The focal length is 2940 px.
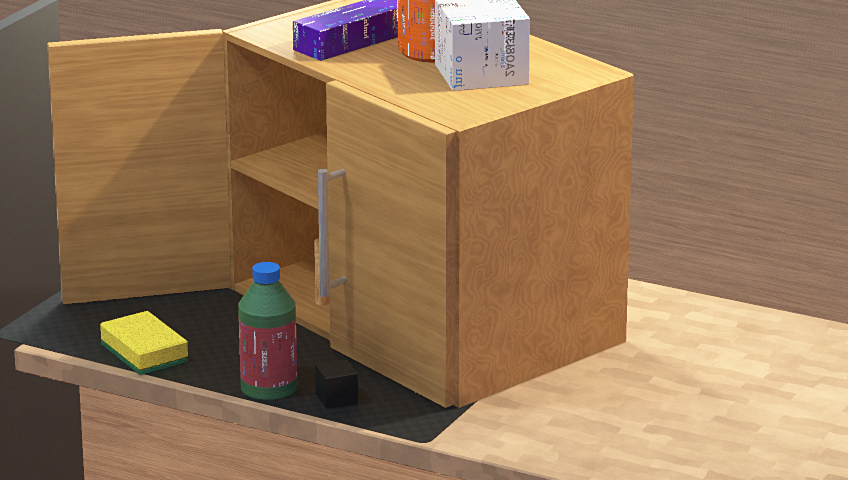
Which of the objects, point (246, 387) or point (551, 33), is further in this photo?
point (551, 33)

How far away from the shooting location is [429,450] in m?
3.174

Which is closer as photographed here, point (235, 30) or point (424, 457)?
point (424, 457)

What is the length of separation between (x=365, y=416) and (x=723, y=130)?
279.8 centimetres

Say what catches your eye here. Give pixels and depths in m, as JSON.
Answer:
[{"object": "sponge", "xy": [144, 342], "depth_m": 3.349}]

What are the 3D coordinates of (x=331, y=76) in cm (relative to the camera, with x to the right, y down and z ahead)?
(-10.3, -18.3, 328.0)

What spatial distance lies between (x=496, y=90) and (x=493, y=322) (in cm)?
25.7

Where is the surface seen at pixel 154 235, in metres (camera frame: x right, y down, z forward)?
(-0.321, -0.005, 3.495)

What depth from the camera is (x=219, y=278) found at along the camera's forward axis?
3.537m

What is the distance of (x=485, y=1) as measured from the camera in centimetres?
327.4

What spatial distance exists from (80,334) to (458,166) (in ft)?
1.832

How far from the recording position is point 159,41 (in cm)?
340.0

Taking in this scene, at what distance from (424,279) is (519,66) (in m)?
0.258

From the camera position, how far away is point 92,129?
342.3 cm

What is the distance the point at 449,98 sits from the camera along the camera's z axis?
321.7 cm

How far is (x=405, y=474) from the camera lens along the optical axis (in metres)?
4.596

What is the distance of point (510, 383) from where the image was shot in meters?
3.303

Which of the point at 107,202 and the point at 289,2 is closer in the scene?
the point at 107,202
